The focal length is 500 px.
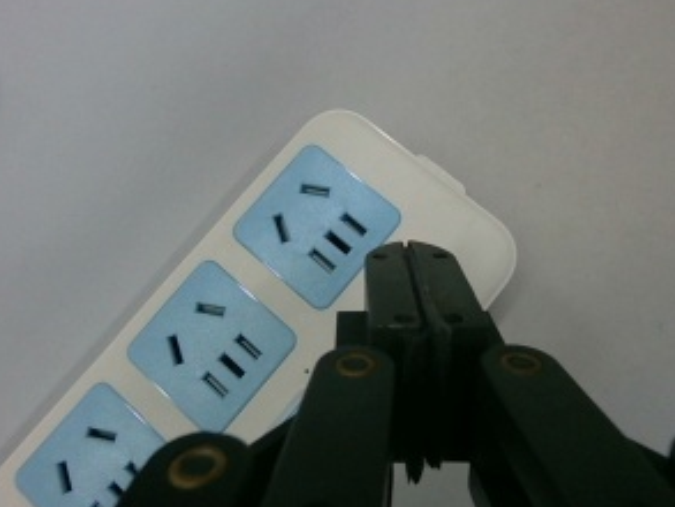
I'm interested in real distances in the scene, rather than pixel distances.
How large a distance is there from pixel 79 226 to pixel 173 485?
0.474 feet

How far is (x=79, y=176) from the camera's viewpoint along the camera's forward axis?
0.179 meters

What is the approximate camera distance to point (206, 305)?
0.444ft

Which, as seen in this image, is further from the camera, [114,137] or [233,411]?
[114,137]

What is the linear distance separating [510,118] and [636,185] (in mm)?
46

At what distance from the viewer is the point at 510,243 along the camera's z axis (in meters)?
0.129

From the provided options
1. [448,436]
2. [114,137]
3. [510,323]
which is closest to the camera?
[448,436]

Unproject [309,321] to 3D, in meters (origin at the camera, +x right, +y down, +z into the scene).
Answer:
(-0.007, 0.018, 0.131)

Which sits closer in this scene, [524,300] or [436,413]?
[436,413]

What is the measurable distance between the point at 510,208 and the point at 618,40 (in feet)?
0.237

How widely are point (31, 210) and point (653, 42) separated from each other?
8.78 inches

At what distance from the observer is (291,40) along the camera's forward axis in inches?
7.08

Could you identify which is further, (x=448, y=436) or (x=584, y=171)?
(x=584, y=171)

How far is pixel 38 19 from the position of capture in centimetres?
19.3

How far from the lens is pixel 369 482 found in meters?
0.051

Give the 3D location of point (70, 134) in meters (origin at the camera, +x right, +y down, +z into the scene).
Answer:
(-0.095, -0.042, 0.183)

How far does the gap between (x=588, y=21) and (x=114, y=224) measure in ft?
0.587

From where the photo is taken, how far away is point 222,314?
135mm

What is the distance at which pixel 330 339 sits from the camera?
5.08 inches

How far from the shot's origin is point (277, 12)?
0.183 meters

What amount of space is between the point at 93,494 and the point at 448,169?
13.7 cm

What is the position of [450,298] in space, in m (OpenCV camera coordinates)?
(0.020, 0.008, 0.086)

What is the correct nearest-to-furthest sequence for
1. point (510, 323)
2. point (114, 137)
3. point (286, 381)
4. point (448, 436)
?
point (448, 436) < point (286, 381) < point (510, 323) < point (114, 137)
